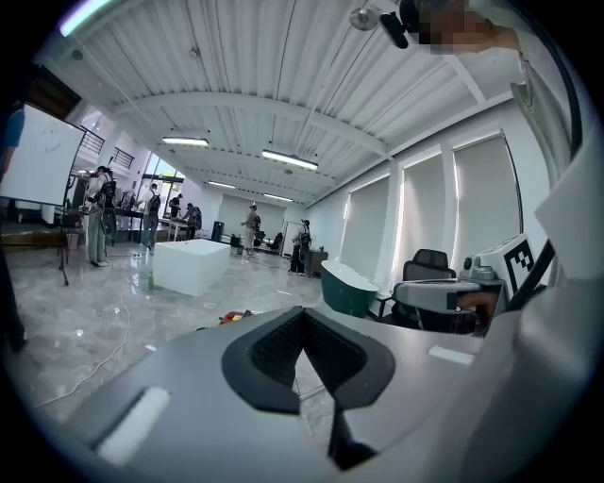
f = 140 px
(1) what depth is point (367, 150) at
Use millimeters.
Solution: about 2389 millimeters
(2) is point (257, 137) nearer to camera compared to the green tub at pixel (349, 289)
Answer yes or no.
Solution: no
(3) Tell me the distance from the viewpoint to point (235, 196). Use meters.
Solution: about 4.568 meters
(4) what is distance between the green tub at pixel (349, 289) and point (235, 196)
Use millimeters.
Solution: about 4536 millimeters
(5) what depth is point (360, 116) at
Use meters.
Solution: about 1.637 meters
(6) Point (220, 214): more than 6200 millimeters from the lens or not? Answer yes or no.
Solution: no
